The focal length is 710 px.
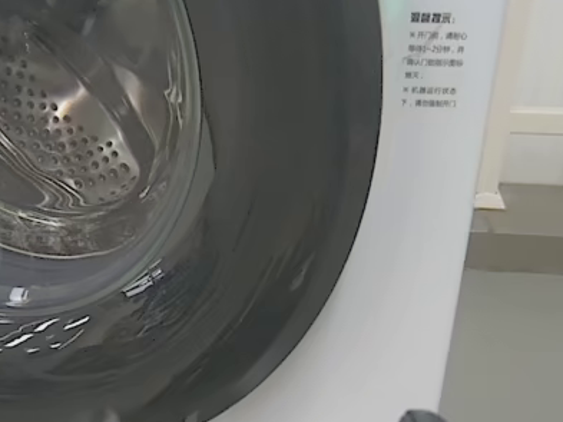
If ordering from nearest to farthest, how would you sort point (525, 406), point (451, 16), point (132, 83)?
point (451, 16), point (132, 83), point (525, 406)

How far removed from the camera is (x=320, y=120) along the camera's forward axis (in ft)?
1.133

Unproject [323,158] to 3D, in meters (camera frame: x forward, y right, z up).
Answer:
(0.352, 0.020, 0.025)

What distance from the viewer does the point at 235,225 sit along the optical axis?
0.385 m

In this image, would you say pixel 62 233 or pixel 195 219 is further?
pixel 62 233

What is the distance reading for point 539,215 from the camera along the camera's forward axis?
1.221 metres

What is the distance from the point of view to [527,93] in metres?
1.227

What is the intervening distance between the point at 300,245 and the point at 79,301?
167mm

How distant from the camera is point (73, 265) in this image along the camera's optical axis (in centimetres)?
46.5

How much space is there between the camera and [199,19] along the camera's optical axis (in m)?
0.359

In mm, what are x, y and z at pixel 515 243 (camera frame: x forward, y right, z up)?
(1165, 373, -56)

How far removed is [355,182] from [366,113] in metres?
0.033

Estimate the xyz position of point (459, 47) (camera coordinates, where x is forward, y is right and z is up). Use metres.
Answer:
(0.371, 0.087, 0.079)

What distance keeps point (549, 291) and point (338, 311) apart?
810mm

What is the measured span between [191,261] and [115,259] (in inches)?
2.76

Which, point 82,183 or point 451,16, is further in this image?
point 82,183

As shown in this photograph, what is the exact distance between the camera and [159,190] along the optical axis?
0.429 metres

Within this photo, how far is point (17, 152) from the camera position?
18.16 inches

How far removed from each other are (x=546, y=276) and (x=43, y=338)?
3.089 feet

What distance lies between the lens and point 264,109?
14.11 inches

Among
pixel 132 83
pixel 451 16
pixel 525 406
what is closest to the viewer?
pixel 451 16

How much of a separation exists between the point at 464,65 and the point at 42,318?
11.55 inches
